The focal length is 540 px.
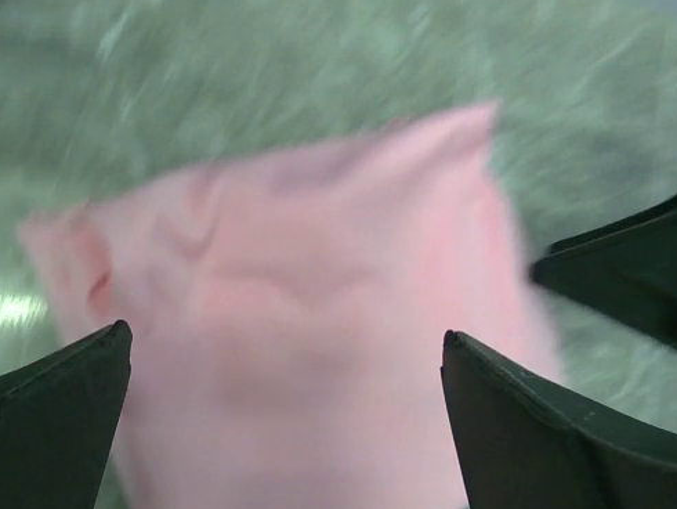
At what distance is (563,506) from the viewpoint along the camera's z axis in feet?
0.263

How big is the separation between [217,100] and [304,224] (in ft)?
0.250

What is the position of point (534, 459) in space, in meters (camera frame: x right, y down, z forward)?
(0.032, 0.034, 0.090)

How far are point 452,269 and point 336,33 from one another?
0.493 feet

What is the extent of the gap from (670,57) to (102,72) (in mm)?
458

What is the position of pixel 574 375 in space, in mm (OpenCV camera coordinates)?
(157, 81, 367)

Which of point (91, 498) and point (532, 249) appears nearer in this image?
point (91, 498)

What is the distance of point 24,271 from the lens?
218mm

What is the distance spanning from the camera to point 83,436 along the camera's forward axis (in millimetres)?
114

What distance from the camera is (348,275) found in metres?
0.292

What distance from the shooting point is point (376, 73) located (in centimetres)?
32.2

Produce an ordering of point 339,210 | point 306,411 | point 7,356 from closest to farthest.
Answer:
point 7,356 → point 306,411 → point 339,210

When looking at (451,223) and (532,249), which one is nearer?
(451,223)

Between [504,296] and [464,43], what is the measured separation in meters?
0.165

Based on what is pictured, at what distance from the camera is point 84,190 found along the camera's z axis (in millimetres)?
234

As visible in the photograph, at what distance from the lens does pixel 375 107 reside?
1.043 ft

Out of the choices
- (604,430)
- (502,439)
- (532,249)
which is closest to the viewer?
(604,430)

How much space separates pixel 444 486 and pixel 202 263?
17.9cm

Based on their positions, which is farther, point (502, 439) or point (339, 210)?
point (339, 210)

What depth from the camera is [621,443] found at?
0.075m

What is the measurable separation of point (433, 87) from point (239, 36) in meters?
0.125

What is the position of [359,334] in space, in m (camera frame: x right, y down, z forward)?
(0.011, 0.043, 0.291)

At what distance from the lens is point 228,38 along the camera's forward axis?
27.9 cm
